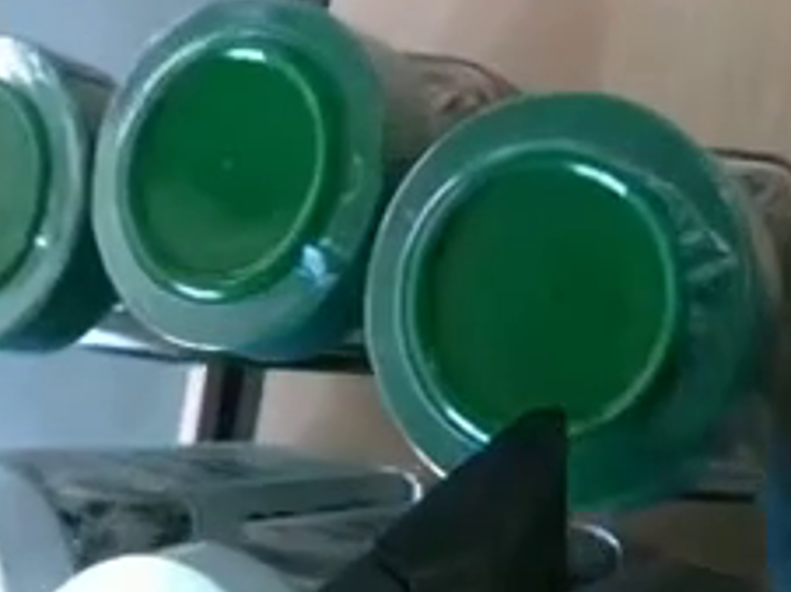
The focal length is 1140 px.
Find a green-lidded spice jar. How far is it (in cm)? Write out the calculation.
Location: (274, 117)
Opposite edges: (174, 343), (352, 29)
Size in pixels = sqrt((352 - 174)^2 + (343 - 29)^2) = 361 px
Physical size ≈ 4.3 cm
Depth = focal length * physical size / size in pixels = 1140 * 4.3 / 361 = 13.6 cm
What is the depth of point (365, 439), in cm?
25.0
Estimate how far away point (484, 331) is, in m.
0.12
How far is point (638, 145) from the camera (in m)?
0.11
